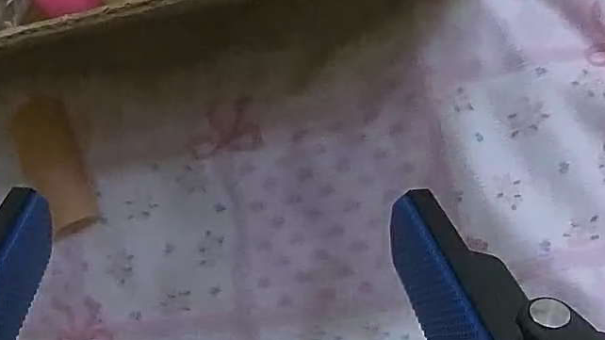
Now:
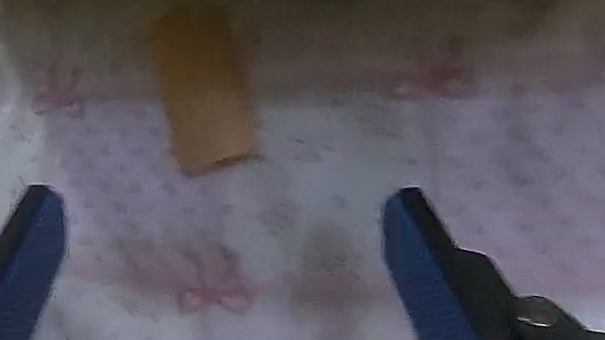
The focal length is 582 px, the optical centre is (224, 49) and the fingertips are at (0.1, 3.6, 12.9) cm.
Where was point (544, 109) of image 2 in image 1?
[327, 149]
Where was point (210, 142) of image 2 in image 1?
[63, 211]
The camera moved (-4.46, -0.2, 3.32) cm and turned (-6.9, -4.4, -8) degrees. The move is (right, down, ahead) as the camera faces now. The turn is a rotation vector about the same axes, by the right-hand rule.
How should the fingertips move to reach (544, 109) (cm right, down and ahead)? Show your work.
Match in image 1: (327, 149)
Lens distortion: too large to triangulate
Estimated depth ≈ 13.8 cm
Right of the camera ≈ 8.5 cm
Down from the camera ≈ 1.6 cm
Offset = (right, down, depth) - fingertips = (8.5, 1.6, 13.8) - (0.1, 3.6, 12.9) = (8.4, -2.0, 0.9) cm
Between the fingers? no
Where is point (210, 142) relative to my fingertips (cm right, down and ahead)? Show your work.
Match in image 1: (63, 211)
Lens distortion: too large to triangulate
Estimated depth ≈ 17.1 cm
Right of the camera = (x - centre x) * depth / focal length = (210 - 224) * 17.1 / 582 = -0.4 cm
Down from the camera = (y - centre y) * depth / focal length = (142 - 49) * 17.1 / 582 = 2.7 cm
Offset = (right, down, depth) - fingertips = (-0.4, 2.7, 17.1) - (0.1, 3.6, 12.9) = (-0.5, -0.9, 4.2) cm
Between the fingers? no
